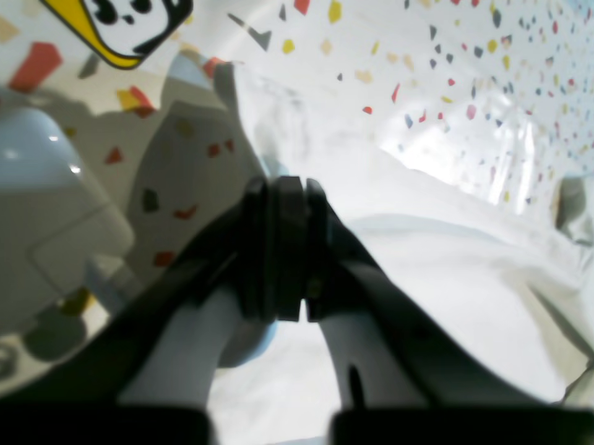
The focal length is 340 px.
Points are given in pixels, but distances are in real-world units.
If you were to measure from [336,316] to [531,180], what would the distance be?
330 millimetres

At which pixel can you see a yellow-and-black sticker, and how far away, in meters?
(126,25), 0.132 meters

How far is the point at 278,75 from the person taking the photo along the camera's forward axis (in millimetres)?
173

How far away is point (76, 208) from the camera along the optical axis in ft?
0.336

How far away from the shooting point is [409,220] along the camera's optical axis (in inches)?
8.63

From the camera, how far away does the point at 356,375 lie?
79 mm

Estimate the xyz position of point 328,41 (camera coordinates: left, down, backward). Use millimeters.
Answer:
(-17, -101, -188)

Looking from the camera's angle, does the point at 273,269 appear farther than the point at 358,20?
No

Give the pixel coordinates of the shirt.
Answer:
(466, 279)

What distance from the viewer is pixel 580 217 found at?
39.1 cm

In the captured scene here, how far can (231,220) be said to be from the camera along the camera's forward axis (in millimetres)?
94

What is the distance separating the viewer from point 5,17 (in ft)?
0.361

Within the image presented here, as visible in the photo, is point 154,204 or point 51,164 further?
point 154,204

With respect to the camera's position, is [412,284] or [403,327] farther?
[412,284]

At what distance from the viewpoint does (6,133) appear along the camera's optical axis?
0.093 metres

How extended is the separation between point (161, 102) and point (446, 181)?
8.16 inches

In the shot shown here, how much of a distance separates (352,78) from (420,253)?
0.391ft

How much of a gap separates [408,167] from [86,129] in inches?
7.41

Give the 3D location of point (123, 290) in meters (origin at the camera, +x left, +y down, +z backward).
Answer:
(0.058, 0.023, -0.110)
